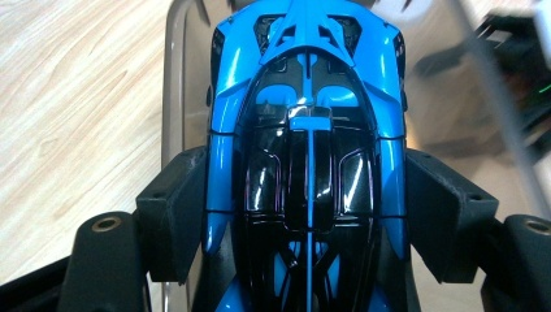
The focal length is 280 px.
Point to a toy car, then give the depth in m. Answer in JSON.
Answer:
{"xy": [306, 148], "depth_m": 0.080}

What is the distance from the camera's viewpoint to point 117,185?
0.826ft

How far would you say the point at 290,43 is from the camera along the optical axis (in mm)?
89

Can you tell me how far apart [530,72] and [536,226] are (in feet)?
0.70

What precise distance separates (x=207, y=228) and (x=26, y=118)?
299 mm

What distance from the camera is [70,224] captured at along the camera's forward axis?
0.791ft

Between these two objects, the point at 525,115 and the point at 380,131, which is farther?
the point at 525,115

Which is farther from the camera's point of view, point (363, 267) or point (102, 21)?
point (102, 21)

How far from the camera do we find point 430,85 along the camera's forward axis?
11.01 inches

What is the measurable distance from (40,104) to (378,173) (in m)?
0.33

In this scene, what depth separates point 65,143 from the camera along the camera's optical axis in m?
0.26

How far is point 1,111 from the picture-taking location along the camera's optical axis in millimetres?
275

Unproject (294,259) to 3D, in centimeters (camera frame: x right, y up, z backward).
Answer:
(0.5, -2.8, -7.7)

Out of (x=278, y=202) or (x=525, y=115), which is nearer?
(x=278, y=202)

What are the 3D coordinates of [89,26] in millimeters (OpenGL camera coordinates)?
(-206, 143, -308)

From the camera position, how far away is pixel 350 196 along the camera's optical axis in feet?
0.26

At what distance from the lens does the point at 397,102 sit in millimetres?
86

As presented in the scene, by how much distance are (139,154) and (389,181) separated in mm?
239
